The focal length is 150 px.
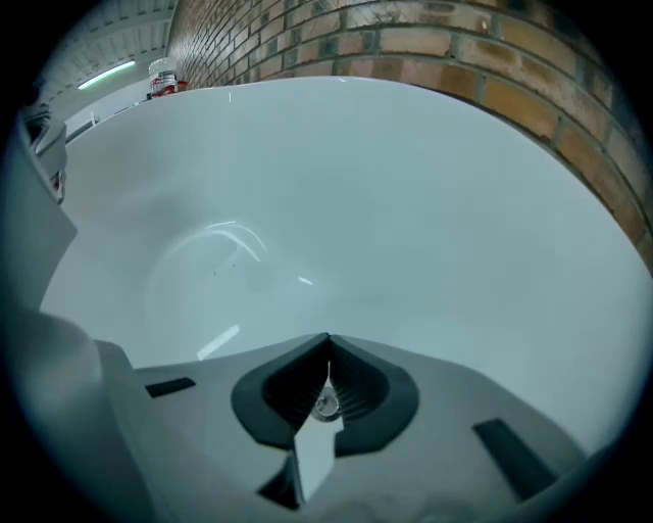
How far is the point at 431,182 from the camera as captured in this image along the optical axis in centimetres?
15.7

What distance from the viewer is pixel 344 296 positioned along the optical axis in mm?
327

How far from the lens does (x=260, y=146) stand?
0.30 m

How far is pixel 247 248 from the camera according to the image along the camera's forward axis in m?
0.43

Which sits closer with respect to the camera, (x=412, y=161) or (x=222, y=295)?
(x=412, y=161)

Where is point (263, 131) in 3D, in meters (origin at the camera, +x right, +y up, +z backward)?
(-0.148, 0.301, -0.280)

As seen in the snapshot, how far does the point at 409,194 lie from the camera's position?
181 millimetres

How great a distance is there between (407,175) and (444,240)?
3.84 inches

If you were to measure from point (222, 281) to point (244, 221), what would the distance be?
0.20 m

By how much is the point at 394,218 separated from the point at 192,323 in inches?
21.34

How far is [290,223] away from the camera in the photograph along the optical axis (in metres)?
0.35

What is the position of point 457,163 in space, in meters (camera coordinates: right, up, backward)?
(0.150, 0.111, -0.127)

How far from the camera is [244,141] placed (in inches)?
12.76

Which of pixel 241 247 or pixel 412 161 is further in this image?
pixel 241 247

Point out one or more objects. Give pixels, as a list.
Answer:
- stopper (325, 406)

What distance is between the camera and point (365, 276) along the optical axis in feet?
0.93

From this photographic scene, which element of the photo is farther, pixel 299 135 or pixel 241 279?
pixel 241 279

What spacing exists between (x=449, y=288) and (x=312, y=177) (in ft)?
0.95
